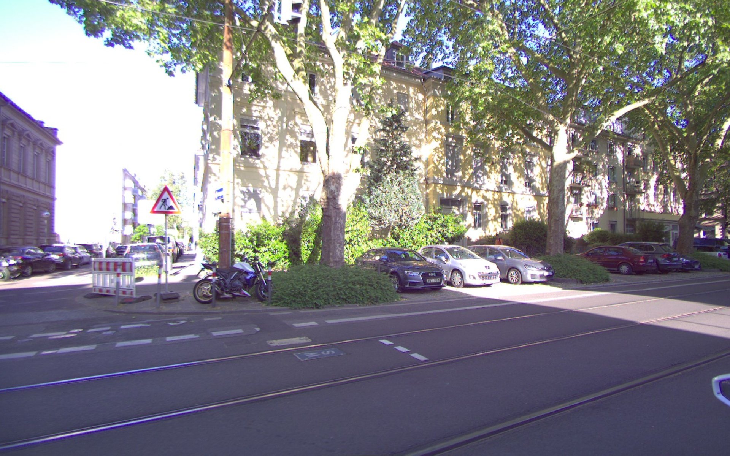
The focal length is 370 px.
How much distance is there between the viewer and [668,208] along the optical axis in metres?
46.5

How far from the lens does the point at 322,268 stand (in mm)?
10847

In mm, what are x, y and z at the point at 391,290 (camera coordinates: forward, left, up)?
(10938, -701, -1683)

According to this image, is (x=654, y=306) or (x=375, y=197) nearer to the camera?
(x=654, y=306)

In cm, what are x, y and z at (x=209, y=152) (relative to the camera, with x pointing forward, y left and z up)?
(1970, 832, 394)

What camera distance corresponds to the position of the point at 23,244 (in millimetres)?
27729

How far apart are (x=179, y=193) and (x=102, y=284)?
187 feet

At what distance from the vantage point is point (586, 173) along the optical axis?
35.5 metres

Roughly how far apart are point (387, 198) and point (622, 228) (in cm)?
3379

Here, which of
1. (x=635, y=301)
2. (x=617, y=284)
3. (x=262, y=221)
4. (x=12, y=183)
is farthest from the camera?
(x=12, y=183)

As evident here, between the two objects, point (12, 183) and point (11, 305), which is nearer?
point (11, 305)

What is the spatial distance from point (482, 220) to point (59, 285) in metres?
26.2

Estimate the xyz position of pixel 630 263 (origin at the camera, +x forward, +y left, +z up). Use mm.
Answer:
(18884, -13244, -1585)

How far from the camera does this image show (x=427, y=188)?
26562 millimetres

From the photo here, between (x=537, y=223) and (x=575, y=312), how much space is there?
21558 millimetres

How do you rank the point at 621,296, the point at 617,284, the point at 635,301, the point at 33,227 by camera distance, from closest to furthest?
the point at 635,301 → the point at 621,296 → the point at 617,284 → the point at 33,227

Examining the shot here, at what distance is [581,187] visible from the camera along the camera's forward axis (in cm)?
3711

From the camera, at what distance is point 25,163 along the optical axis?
28159 mm

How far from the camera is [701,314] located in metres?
7.68

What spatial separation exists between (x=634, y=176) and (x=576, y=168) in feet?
36.9

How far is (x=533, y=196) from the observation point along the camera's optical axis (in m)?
33.2

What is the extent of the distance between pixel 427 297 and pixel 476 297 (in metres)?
1.37

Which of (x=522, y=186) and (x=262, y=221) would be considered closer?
(x=262, y=221)
